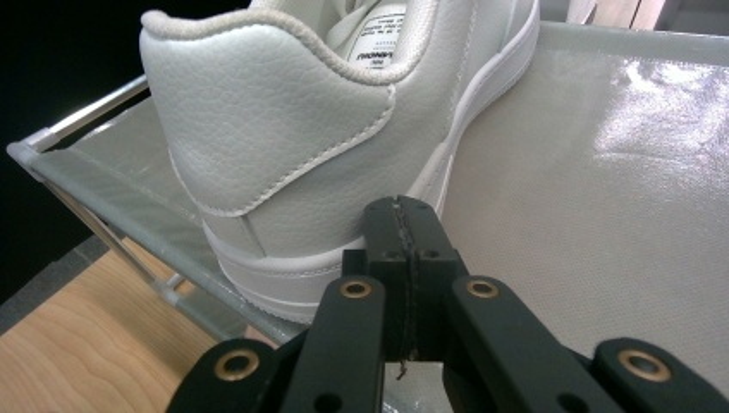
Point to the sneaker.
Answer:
(284, 136)

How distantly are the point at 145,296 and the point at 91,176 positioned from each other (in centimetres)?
21.4

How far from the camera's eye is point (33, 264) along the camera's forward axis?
108.7cm

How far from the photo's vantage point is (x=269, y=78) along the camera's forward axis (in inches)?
3.48

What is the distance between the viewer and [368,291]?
0.072 meters

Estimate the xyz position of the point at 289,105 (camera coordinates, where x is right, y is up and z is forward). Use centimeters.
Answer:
(-1.5, 2.0, 7.7)

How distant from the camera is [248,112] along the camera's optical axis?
0.081 metres

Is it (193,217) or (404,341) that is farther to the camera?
(193,217)

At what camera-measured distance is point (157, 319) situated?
0.366 metres

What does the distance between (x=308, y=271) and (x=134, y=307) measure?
365mm

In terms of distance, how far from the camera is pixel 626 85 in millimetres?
201

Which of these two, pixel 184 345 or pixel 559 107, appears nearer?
pixel 559 107

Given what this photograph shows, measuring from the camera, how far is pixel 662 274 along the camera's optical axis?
0.435ft

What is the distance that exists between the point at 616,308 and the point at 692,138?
0.102 metres

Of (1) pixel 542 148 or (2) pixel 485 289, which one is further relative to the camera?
(1) pixel 542 148

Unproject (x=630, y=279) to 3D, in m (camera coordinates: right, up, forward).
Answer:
(0.096, -0.027, 0.134)

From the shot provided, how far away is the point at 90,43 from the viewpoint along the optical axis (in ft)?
3.128

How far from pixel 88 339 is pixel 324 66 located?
41.9 cm
